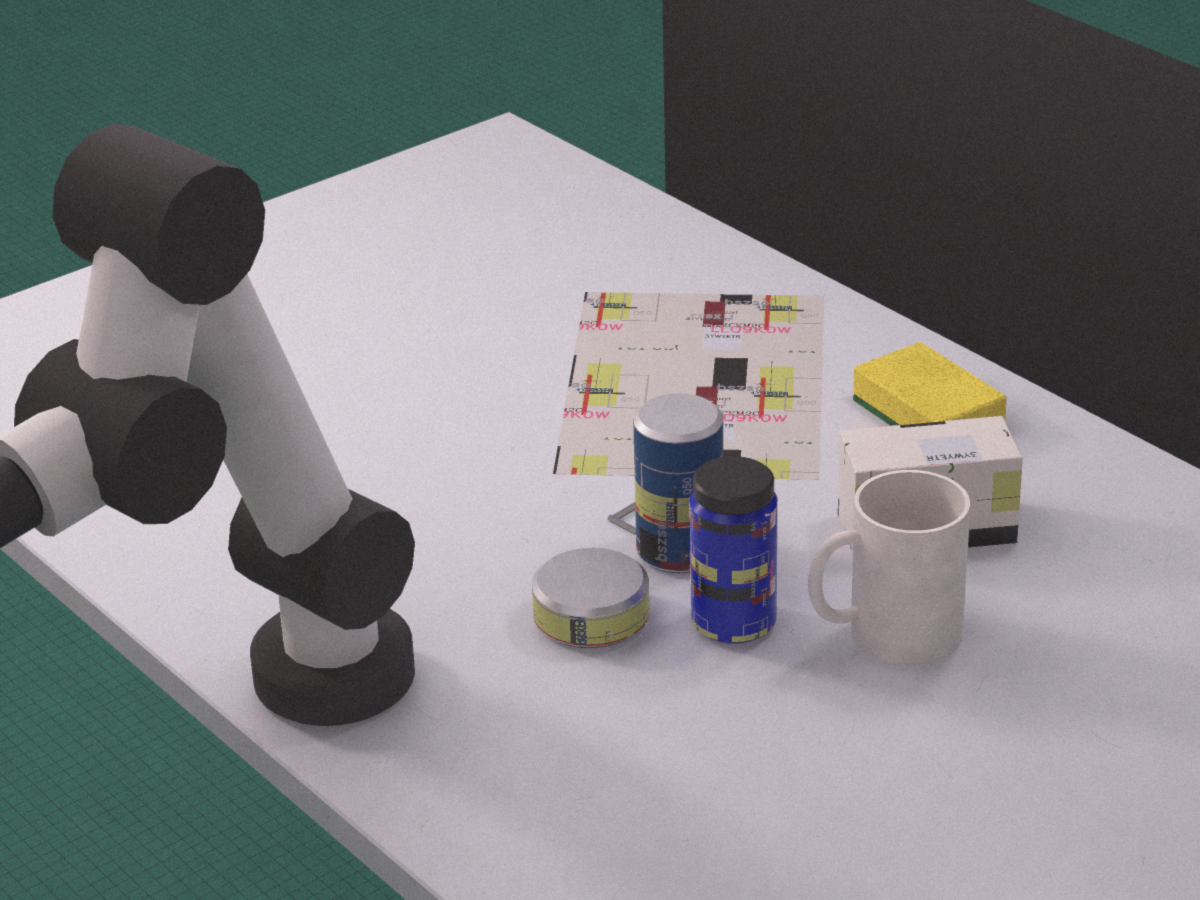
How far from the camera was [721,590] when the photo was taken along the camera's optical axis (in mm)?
1936

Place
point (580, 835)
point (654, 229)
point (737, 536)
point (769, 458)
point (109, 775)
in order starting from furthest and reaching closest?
point (109, 775) → point (654, 229) → point (769, 458) → point (737, 536) → point (580, 835)

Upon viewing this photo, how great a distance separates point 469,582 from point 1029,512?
0.434m

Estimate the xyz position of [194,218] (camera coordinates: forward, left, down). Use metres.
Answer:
(1.614, 0.239, -0.137)

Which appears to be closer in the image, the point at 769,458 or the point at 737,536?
the point at 737,536

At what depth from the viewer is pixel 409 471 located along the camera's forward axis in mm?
2173

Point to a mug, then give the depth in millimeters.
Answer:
[903, 567], 1895 millimeters

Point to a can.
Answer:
(669,473)

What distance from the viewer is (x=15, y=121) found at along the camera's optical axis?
4.611 meters

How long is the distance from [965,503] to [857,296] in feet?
1.682

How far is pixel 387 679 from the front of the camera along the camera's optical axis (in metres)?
1.894

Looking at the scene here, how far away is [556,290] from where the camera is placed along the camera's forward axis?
2418 mm

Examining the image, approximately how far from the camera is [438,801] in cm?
182.5

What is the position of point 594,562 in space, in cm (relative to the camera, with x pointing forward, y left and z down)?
(199.6, 0.4, 8.2)

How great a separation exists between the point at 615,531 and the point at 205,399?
53.2cm

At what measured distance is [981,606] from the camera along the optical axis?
199.6cm

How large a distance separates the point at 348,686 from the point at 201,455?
0.293 metres

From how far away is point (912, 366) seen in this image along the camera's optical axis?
222.5 cm

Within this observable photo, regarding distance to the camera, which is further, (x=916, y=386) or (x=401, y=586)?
(x=916, y=386)
